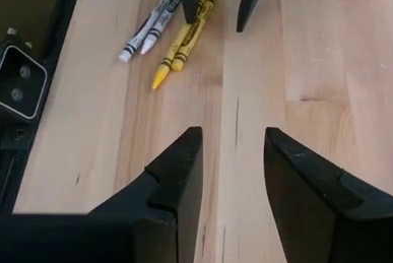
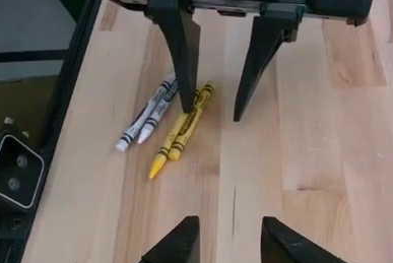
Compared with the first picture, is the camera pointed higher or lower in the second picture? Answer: higher
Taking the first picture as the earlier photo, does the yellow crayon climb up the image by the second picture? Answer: no
